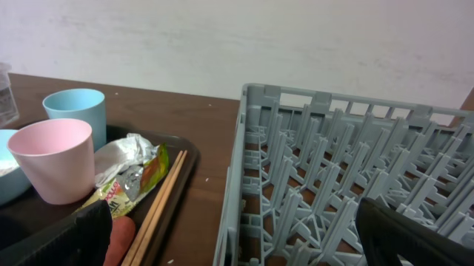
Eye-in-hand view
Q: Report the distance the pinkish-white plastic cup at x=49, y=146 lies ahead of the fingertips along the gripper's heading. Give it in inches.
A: About 7.2in
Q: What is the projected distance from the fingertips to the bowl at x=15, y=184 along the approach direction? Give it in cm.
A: About 15.3cm
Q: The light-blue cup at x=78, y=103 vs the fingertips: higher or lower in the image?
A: Higher
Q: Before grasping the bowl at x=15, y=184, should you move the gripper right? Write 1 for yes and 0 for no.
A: 0
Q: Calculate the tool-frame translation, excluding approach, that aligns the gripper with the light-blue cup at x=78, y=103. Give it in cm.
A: 23.8cm left, then 3.9cm down
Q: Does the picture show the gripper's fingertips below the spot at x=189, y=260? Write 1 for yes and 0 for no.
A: 0
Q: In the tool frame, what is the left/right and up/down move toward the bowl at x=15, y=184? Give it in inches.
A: 10.0in left, then 3.9in down
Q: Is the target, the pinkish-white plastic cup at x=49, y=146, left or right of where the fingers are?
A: Left
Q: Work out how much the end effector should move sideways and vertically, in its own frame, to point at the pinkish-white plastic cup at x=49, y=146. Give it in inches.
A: 8.9in left, then 2.6in down
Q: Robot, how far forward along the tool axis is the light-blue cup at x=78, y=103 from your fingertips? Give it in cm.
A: About 27.1cm
